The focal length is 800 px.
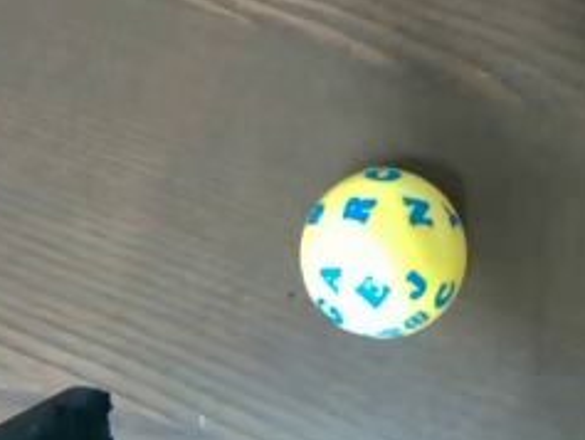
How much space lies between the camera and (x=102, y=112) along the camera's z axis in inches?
15.85

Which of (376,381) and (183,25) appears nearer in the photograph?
(376,381)

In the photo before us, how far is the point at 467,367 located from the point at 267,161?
13.0cm

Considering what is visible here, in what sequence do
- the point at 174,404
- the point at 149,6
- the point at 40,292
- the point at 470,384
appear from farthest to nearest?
the point at 149,6 > the point at 40,292 > the point at 174,404 > the point at 470,384

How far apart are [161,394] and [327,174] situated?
116 millimetres

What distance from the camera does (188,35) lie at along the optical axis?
404 mm

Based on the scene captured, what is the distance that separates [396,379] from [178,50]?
0.187 metres

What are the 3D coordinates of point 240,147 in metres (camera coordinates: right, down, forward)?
(-0.022, -0.034, 0.385)

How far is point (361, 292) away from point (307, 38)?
0.488 ft

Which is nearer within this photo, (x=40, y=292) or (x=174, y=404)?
(x=174, y=404)

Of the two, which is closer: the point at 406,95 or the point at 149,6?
the point at 406,95

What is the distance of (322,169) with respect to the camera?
375mm

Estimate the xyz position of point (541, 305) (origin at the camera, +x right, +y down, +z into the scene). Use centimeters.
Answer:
(10.8, 3.8, 34.1)

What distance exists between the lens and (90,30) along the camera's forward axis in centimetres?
41.5

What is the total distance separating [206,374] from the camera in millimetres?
363

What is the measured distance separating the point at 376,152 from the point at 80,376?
6.19 inches

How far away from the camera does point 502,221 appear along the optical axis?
353 millimetres

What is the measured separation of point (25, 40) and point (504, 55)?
0.231 metres

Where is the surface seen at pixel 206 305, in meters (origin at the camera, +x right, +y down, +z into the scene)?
(-0.035, 0.036, 0.370)

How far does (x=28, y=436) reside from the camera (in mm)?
90

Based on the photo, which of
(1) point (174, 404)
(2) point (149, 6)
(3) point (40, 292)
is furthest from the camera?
(2) point (149, 6)

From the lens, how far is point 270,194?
0.377 m

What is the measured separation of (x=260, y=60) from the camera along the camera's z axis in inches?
15.53
